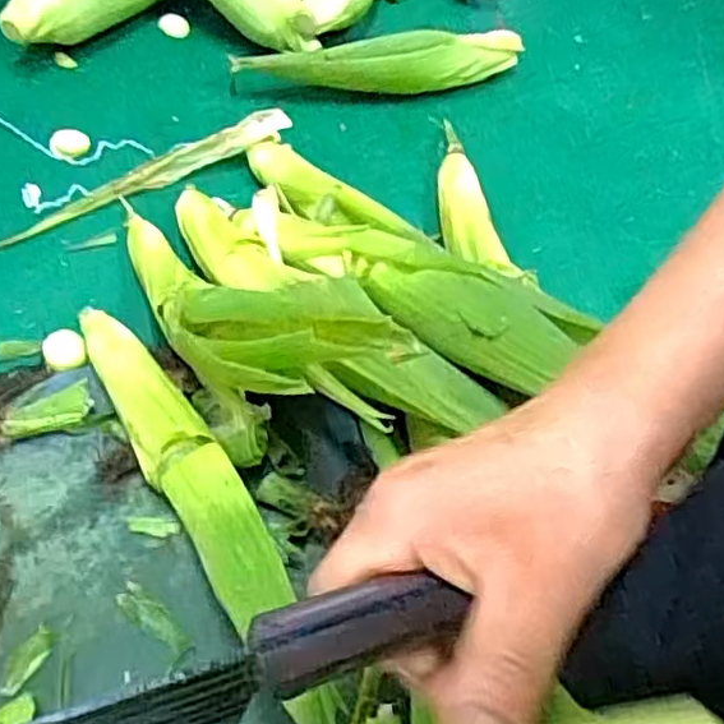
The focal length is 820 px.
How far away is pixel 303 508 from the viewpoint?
16.79 inches

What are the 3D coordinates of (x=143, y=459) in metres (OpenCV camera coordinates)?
(-0.113, 0.050, 0.416)

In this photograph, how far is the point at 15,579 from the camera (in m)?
0.398

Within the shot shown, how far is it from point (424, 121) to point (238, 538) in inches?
16.08

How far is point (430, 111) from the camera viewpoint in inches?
26.55

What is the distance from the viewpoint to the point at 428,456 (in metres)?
0.264

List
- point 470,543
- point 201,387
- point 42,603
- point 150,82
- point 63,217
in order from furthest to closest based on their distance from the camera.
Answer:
point 150,82 > point 63,217 > point 201,387 > point 42,603 > point 470,543

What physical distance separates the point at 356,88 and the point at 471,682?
524 mm

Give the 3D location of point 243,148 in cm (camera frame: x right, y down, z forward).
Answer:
(-8.8, -15.8, 58.8)

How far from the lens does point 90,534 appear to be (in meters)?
0.417

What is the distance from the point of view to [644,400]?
25.7 centimetres

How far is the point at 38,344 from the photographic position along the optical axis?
487mm

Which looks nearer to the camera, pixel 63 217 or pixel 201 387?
pixel 201 387

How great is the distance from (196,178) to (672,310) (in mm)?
397

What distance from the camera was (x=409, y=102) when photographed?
0.675 m

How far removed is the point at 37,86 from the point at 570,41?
18.71 inches

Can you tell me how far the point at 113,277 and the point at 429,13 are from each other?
41.0 cm

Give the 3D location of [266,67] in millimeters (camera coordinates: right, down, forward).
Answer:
(-75, -232, 620)

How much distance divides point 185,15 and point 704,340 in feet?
1.887

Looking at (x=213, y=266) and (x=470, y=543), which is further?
(x=213, y=266)

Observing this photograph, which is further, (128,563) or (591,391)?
(128,563)

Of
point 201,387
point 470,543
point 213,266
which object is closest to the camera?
point 470,543

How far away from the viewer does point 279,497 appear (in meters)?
0.431
